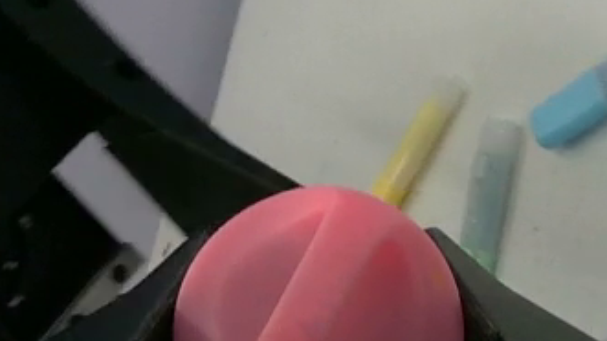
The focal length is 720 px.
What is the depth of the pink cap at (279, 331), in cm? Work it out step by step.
True size ≈ 4.1 cm
Edges: (175, 331), (461, 331)
Size in pixels = 461 − 175 = 286 px
Distance = focal length × true size ÷ size in pixels = 720 × 4.1 ÷ 286 = 10.3 cm
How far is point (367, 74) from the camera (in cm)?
53.6
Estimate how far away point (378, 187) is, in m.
0.477
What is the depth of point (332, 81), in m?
0.579
